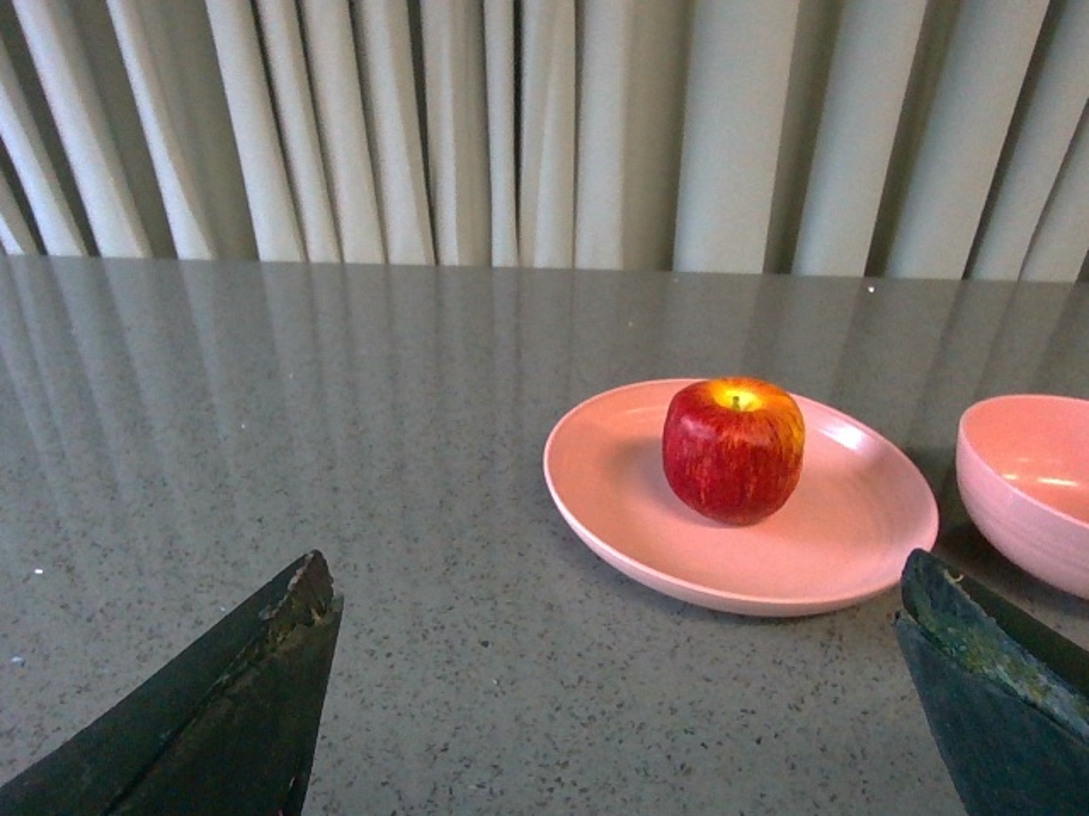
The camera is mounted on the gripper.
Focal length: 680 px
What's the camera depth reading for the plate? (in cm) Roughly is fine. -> About 37 cm from the camera.
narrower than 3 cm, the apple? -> Nope
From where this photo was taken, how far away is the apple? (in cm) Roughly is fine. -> Roughly 31 cm.
